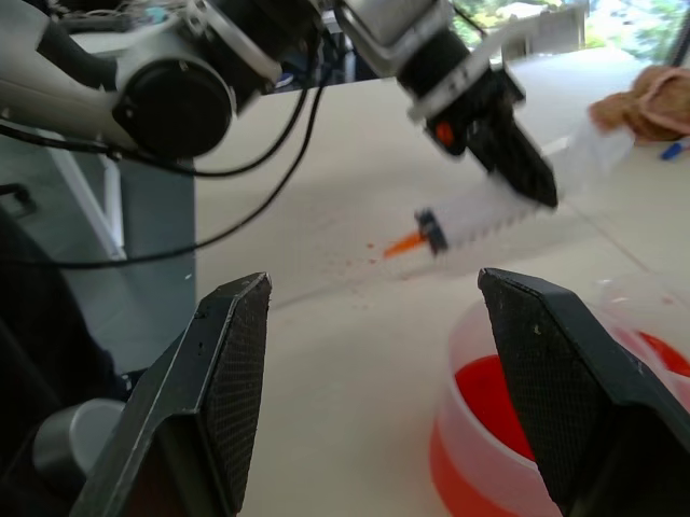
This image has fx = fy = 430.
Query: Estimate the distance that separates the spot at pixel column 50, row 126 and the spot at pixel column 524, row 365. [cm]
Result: 30.4
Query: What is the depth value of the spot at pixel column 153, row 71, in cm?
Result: 24.0
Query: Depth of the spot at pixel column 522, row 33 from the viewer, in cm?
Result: 25.4
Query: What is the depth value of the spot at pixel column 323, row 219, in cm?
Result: 42.9
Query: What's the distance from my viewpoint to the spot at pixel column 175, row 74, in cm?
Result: 24.3
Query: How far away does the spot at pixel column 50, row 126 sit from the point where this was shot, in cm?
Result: 26.4
